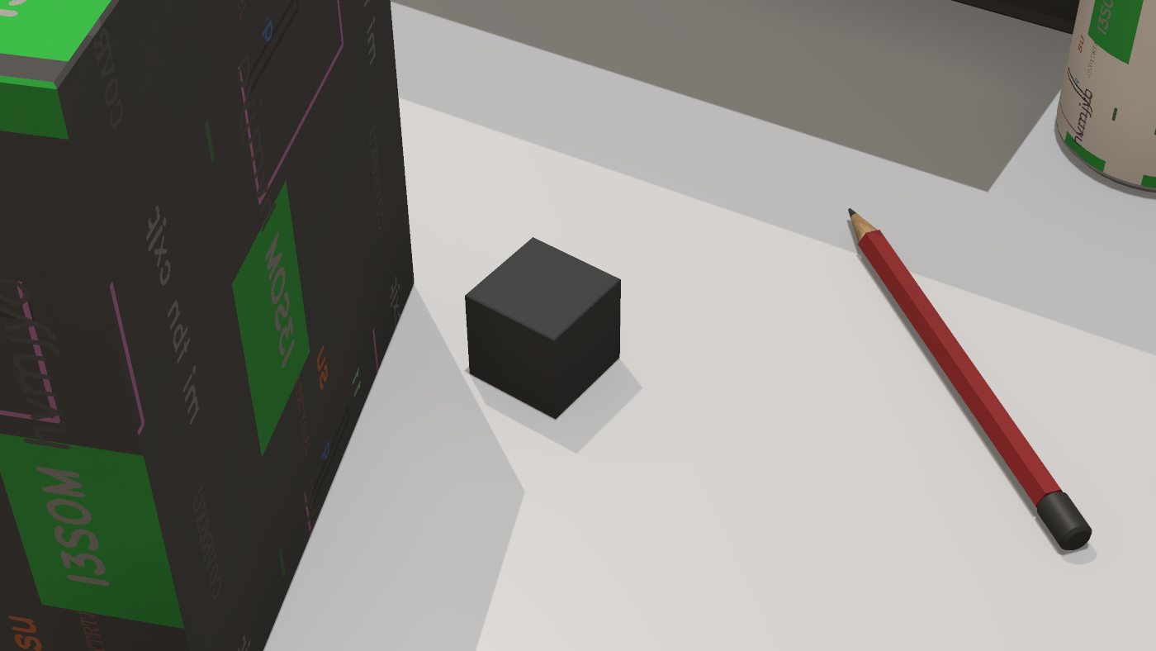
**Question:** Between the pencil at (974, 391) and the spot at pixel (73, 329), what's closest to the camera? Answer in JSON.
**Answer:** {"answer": "spot at pixel (73, 329)"}

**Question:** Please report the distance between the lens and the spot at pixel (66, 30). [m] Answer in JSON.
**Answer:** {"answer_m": 0.327}

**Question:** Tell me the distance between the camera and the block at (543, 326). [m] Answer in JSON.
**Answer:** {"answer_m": 0.517}

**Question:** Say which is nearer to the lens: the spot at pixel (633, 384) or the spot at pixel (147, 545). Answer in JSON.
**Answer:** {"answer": "spot at pixel (147, 545)"}

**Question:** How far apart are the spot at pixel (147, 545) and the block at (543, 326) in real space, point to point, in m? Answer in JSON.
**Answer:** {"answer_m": 0.153}

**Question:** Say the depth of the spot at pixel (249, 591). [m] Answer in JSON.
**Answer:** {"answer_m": 0.457}

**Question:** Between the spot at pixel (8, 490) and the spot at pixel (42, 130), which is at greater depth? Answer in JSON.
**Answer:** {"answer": "spot at pixel (8, 490)"}

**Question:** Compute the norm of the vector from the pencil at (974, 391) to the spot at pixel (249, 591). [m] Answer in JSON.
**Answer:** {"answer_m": 0.210}

